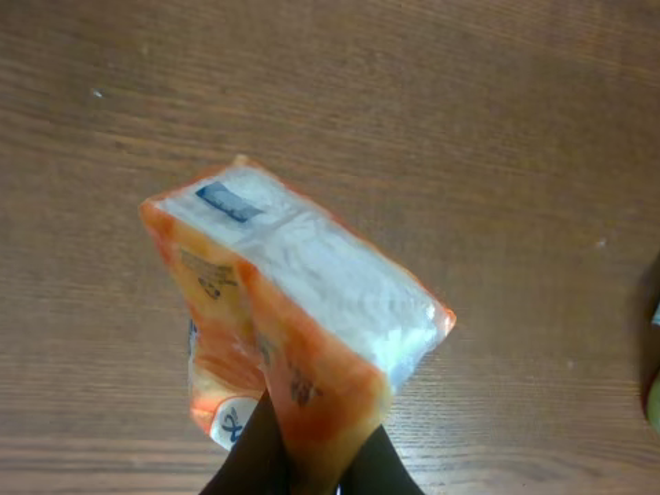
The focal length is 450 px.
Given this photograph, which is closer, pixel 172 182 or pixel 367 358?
pixel 367 358

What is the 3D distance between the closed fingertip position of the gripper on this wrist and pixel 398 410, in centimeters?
19.1

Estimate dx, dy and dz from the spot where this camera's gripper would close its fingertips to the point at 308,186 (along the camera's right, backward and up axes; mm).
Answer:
(-7, -144, 67)

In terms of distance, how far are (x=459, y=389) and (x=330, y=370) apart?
24.3cm

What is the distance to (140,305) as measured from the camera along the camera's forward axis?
215 millimetres

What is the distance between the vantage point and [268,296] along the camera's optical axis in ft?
0.238

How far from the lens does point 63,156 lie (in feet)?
0.648

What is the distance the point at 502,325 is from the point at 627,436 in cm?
15.1

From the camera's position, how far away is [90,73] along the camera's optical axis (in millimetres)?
198

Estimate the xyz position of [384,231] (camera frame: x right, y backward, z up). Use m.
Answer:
(0.031, -0.256, 0.009)

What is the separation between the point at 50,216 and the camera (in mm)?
198

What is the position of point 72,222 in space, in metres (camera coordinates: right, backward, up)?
(-0.120, -0.201, 0.012)

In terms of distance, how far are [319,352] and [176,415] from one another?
0.189m

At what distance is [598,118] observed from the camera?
30.3cm

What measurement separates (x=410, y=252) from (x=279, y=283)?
0.198m

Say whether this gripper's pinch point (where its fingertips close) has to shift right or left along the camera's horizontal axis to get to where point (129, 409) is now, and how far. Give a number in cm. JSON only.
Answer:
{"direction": "left", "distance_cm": 9.5}

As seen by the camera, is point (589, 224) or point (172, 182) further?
point (589, 224)

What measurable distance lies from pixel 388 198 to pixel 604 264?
0.567 feet

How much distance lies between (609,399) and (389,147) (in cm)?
24.9

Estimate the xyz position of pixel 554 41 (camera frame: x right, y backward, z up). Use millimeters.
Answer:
(141, -285, 130)

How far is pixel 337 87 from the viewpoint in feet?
0.785

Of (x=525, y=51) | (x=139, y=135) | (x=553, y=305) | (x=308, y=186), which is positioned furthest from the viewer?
(x=553, y=305)

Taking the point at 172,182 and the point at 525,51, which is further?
the point at 525,51

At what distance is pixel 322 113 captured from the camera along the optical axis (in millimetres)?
238

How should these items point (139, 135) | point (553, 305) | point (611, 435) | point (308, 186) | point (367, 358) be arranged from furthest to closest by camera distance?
1. point (611, 435)
2. point (553, 305)
3. point (308, 186)
4. point (139, 135)
5. point (367, 358)

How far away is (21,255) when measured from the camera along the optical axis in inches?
7.68

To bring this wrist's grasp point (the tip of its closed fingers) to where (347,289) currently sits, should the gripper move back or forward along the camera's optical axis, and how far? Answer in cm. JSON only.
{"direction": "back", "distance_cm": 1.9}
